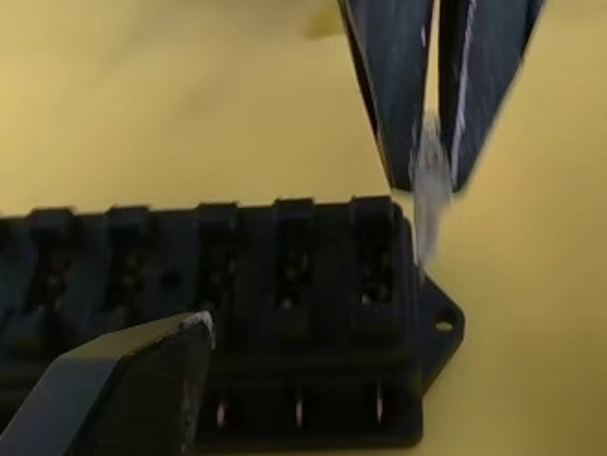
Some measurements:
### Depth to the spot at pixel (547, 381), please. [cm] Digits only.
14.2

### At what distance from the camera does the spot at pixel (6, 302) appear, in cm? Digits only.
14.3

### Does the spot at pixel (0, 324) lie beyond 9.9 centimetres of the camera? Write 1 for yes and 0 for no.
1

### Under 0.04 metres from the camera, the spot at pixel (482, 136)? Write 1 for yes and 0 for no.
0

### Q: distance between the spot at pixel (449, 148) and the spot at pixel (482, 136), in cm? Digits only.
0.5

